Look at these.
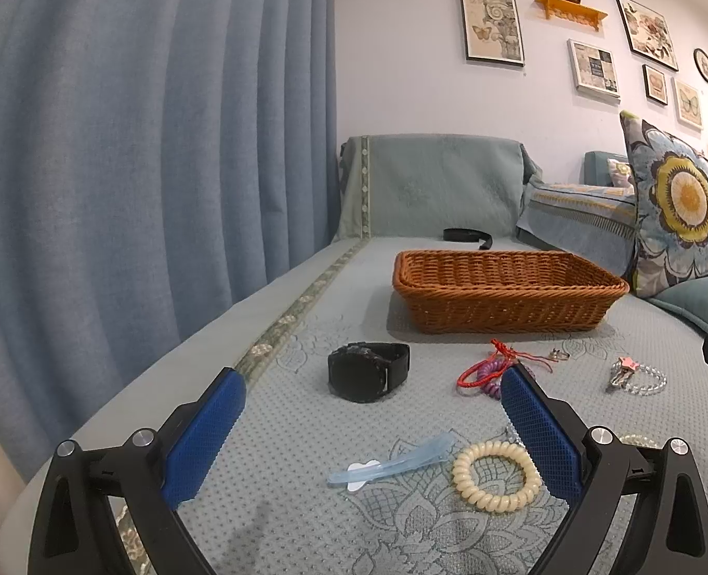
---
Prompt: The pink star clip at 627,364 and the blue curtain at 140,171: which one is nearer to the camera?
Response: the pink star clip

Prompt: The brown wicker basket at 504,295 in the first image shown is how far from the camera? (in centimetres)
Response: roughly 29.1 cm

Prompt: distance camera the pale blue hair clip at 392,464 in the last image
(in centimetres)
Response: roughly 17.6 cm

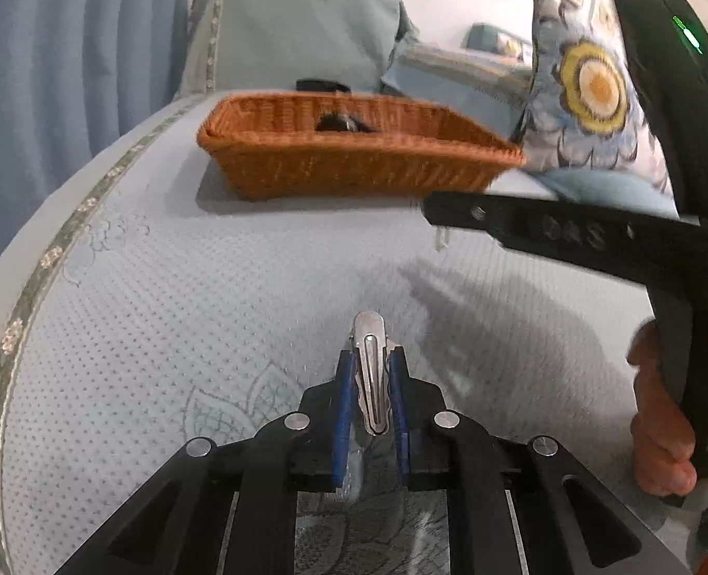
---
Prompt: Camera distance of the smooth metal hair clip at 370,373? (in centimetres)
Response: roughly 12.1 cm

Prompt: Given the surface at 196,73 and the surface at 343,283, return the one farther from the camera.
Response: the surface at 196,73

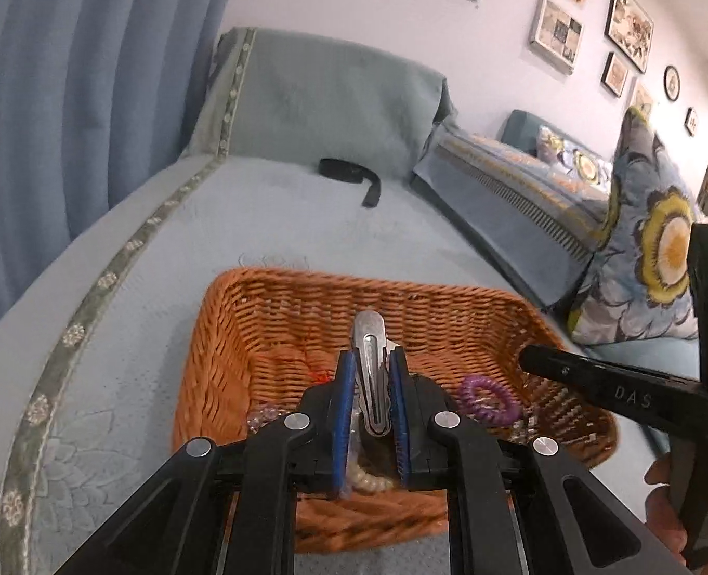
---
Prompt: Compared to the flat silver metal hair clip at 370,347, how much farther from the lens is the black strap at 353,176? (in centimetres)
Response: roughly 75.9 cm

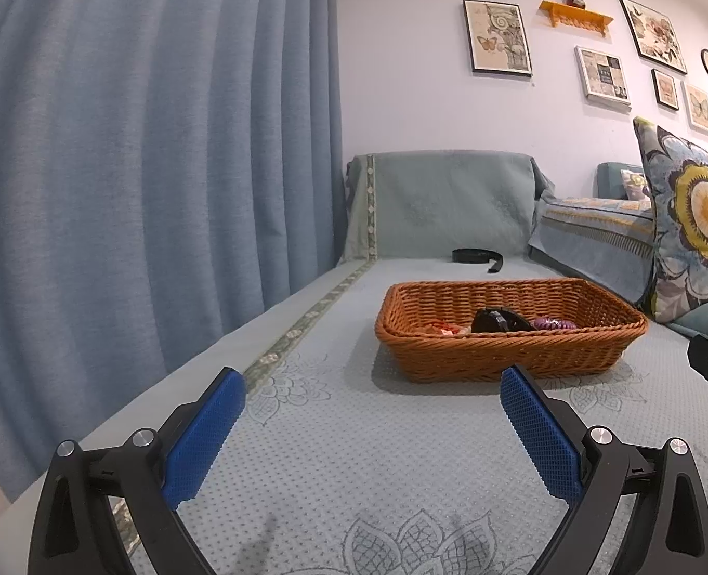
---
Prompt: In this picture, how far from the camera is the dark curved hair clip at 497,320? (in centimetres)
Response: roughly 28.6 cm

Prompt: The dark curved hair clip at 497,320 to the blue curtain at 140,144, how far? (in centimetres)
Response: roughly 53.6 cm

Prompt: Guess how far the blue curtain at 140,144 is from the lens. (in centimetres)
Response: roughly 37.4 cm

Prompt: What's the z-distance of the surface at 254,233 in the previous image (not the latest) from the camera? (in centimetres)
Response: roughly 43.7 cm

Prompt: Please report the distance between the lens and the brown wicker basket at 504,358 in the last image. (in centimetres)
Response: roughly 26.5 cm

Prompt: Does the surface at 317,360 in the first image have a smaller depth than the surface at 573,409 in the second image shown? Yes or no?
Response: no

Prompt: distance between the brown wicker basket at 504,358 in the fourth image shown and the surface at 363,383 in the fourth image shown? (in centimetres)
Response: roughly 14.1 cm

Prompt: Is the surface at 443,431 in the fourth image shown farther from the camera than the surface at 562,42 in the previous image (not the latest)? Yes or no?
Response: no

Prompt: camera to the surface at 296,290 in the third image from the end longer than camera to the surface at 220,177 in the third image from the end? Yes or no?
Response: no

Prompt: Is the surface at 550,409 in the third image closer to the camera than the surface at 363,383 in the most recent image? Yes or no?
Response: yes

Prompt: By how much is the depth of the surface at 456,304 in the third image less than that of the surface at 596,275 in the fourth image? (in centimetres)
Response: 32.1 cm

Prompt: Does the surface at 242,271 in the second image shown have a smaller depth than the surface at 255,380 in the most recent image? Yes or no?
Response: yes

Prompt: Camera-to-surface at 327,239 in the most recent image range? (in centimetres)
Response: roughly 126.0 cm

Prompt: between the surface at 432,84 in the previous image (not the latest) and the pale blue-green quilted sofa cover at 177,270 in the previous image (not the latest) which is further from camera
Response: the surface at 432,84 in the previous image (not the latest)

